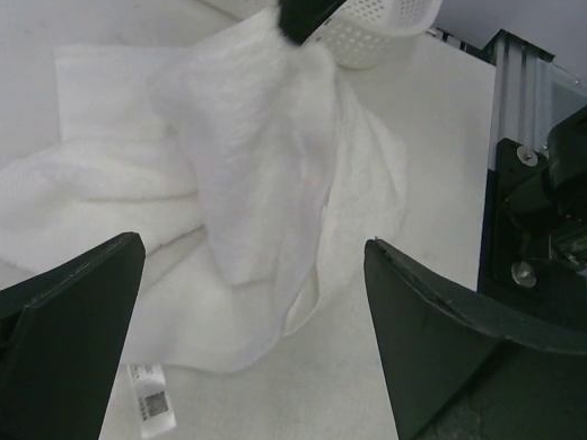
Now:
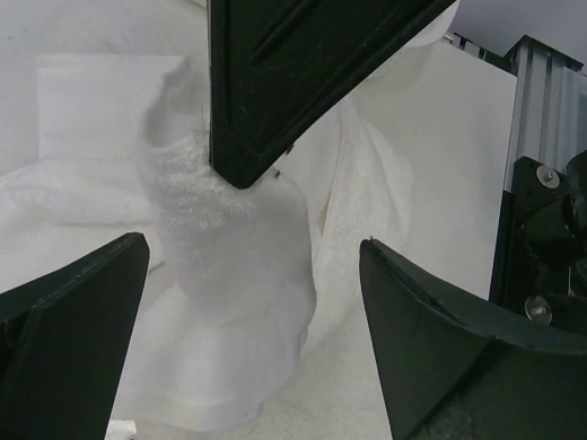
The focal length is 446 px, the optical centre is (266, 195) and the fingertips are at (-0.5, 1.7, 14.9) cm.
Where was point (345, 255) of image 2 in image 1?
[349, 223]
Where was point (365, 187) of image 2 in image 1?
[364, 163]
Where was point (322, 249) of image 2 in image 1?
[327, 219]
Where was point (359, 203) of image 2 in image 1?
[360, 177]
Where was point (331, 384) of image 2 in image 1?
[340, 342]
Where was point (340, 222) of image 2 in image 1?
[343, 194]
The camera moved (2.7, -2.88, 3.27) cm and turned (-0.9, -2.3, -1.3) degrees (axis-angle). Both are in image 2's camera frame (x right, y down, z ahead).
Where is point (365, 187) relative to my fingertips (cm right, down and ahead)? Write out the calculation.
Same point in image 1: (364, 163)
Lens distortion: small
Corrected for the turn = (364, 163) rotated by (0.9, 2.3, 1.3) degrees = (384, 158)
Disparity in y = 158 - 187 = -29 px
Pixels from centre = 158 - 195 = -37 px
Depth = (focal length * move down - pixels from centre * move ahead) / disparity = (446 * (-2.88) - (-37) * 3.27) / (-29) = (-1284.48 - (-120.99)) / (-29) = -1163.49 / (-29) = 40.1 cm
Right of the camera = (x - centre x) * depth / focal length = (365 - 266) * 40.1 / 446 = 8.9 cm
Down from the camera = (y - centre y) * depth / focal length = (187 - 195) * 40.1 / 446 = -0.7 cm
From the fingertips = (right, down, depth) - fingertips = (8.9, -0.7, 40.1) - (-0.5, 1.7, 14.9) = (9.4, -2.4, 25.2) cm
Between the fingers? no
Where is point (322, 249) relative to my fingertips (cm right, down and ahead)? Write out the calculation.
Same point in image 1: (327, 219)
Lens distortion: small
Corrected for the turn = (327, 219) rotated by (0.9, 2.3, 1.3) degrees = (345, 214)
Disparity in y = 214 - 249 = -35 px
Pixels from centre = 214 - 195 = 19 px
Depth = (focal length * move down - pixels from centre * move ahead) / disparity = (446 * (-2.88) - 19 * 3.27) / (-35) = (-1284.48 - 62.13) / (-35) = -1346.61 / (-35) = 38.5 cm
Right of the camera = (x - centre x) * depth / focal length = (322 - 266) * 38.5 / 446 = 4.8 cm
Down from the camera = (y - centre y) * depth / focal length = (249 - 195) * 38.5 / 446 = 4.7 cm
From the fingertips = (right, down, depth) - fingertips = (4.8, 4.7, 38.5) - (-0.5, 1.7, 14.9) = (5.3, 3.0, 23.6) cm
Between the fingers? no
